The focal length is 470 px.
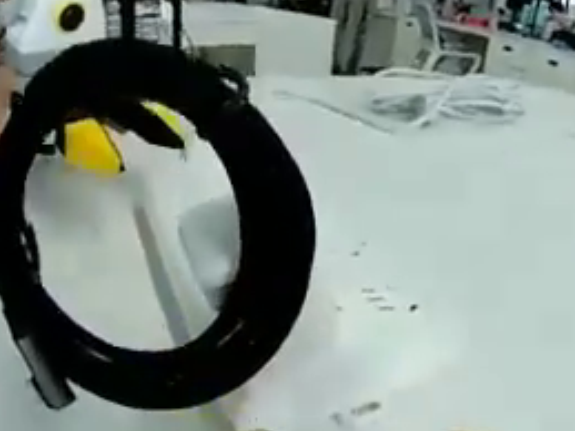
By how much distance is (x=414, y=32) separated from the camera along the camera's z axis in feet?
11.141

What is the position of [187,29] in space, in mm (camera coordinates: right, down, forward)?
(-465, -821, 1951)

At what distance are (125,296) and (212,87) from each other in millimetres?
148

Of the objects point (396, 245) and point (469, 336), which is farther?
point (396, 245)

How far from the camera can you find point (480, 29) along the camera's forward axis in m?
3.028

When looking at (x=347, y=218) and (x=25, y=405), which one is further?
(x=347, y=218)

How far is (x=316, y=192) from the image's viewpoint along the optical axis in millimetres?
344

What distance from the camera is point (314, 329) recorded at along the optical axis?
207 millimetres

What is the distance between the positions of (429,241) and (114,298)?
0.188 metres

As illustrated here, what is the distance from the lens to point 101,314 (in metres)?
0.212

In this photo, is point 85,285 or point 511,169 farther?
point 511,169

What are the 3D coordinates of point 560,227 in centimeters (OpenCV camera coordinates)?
(20.1, 0.8, 30.6)

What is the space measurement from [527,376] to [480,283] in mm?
74

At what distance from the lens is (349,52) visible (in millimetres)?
4391

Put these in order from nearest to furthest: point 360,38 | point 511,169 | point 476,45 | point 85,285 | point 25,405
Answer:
1. point 25,405
2. point 85,285
3. point 511,169
4. point 476,45
5. point 360,38

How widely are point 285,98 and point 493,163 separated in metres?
0.288

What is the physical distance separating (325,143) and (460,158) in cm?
13.2

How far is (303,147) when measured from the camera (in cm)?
42.9

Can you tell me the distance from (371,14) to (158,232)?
4464 mm

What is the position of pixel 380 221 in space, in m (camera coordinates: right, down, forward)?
(0.061, 0.004, 0.304)

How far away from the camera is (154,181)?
352 mm

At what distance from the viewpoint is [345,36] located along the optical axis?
4350 millimetres

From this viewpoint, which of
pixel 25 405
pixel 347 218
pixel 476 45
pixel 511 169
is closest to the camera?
pixel 25 405
